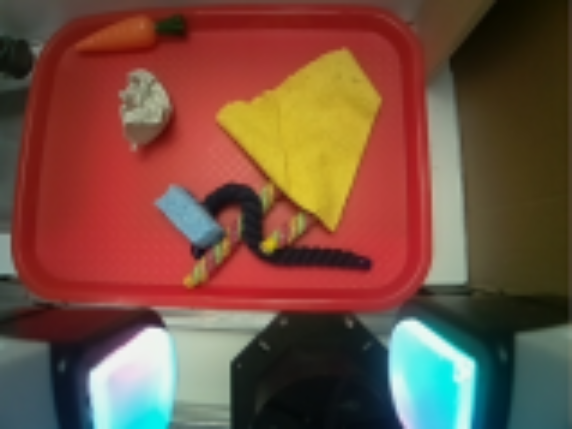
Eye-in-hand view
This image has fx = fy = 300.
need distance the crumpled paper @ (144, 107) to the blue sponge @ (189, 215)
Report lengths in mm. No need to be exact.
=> Roughly 105 millimetres.
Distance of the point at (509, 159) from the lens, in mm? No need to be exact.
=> It's about 223 millimetres away.
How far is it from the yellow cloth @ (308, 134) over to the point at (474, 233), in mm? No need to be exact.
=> 185 millimetres or so.
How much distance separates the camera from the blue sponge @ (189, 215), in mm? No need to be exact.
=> Roughly 252 millimetres.
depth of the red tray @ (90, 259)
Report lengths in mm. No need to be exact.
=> About 291 millimetres from the camera.
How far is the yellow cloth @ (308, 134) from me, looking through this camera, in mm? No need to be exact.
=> About 284 millimetres from the camera.
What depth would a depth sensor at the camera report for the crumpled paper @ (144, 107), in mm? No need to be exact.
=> 257 millimetres or so.
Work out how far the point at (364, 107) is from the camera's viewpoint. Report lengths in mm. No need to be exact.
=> Roughly 282 millimetres.
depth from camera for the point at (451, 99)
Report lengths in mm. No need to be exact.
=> Estimated at 293 millimetres.
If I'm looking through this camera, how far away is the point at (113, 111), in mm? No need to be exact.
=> It's about 302 millimetres away.
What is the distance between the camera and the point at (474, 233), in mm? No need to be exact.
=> Somewhere near 273 millimetres.
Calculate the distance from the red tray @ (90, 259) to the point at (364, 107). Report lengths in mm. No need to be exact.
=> It's about 311 millimetres.
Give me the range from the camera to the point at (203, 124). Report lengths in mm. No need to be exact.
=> Depth: 297 millimetres.
